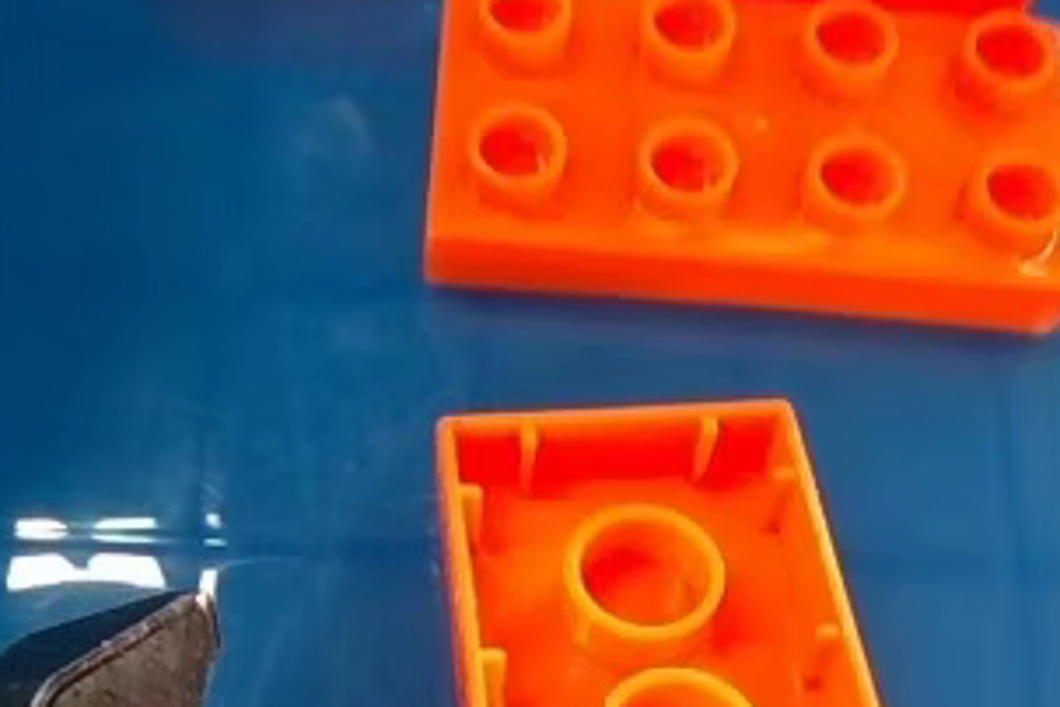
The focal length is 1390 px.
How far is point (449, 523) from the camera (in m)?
0.122
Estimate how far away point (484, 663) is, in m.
0.115
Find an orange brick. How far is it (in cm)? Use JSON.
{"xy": [673, 138], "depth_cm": 14.0}
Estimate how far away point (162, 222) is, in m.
0.148
